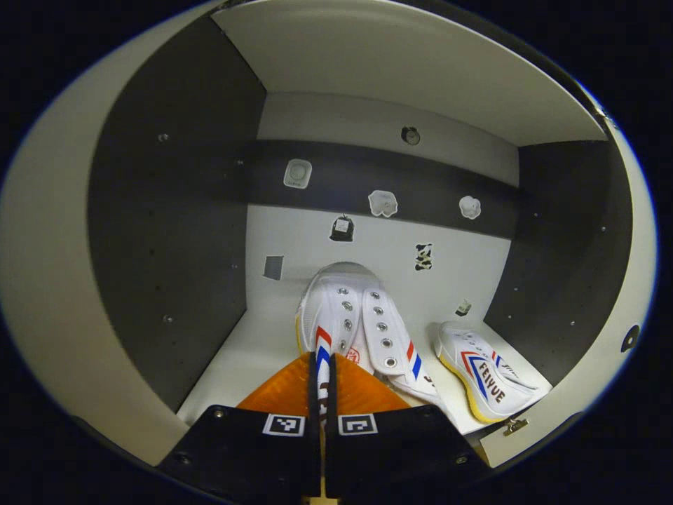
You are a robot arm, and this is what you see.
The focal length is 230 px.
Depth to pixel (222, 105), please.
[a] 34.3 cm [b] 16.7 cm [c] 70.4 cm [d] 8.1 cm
b

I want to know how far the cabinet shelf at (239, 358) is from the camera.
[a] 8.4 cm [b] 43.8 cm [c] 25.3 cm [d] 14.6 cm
c

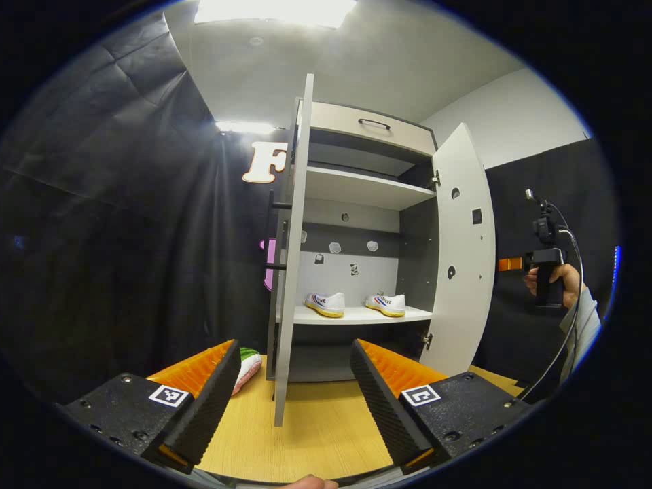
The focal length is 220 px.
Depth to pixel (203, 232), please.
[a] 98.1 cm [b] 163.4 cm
a

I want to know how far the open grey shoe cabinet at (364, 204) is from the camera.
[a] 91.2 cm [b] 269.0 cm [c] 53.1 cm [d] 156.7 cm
a

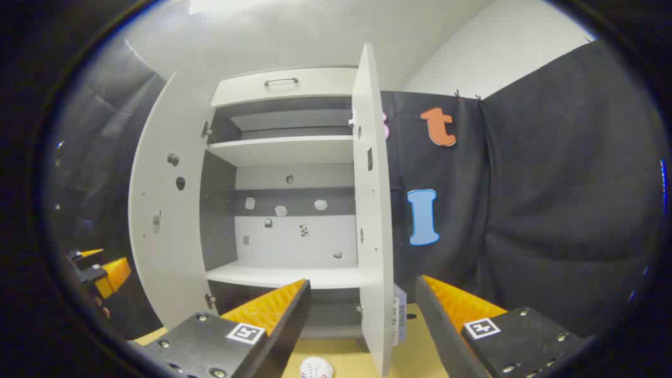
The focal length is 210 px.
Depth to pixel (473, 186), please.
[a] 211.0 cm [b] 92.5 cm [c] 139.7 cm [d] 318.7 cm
b

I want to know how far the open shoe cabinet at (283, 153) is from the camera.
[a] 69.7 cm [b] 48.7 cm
a

